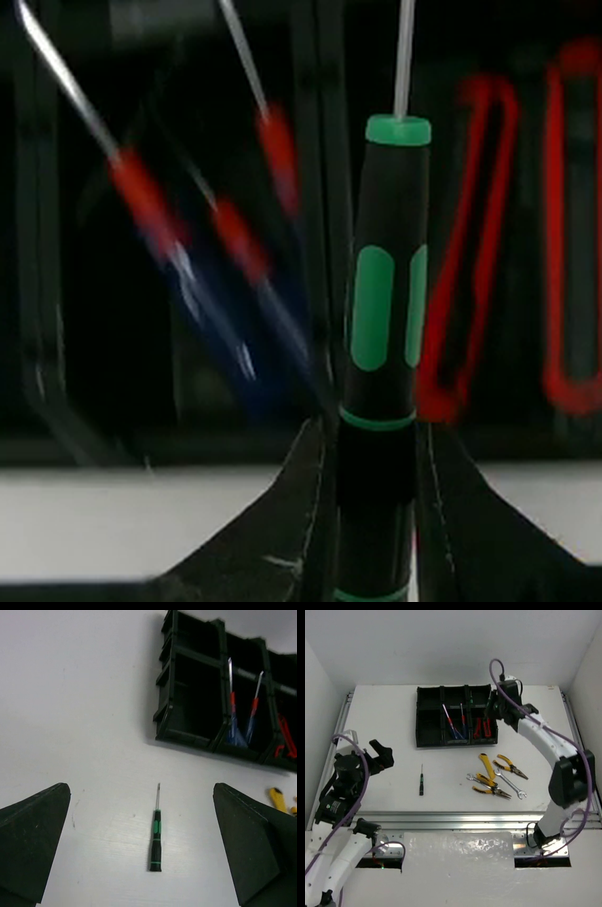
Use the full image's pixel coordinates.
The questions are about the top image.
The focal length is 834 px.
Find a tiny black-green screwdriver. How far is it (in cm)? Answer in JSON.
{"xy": [383, 307], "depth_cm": 13.0}
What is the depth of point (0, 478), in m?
0.414
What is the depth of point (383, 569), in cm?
13.6
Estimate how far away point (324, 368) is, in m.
0.280
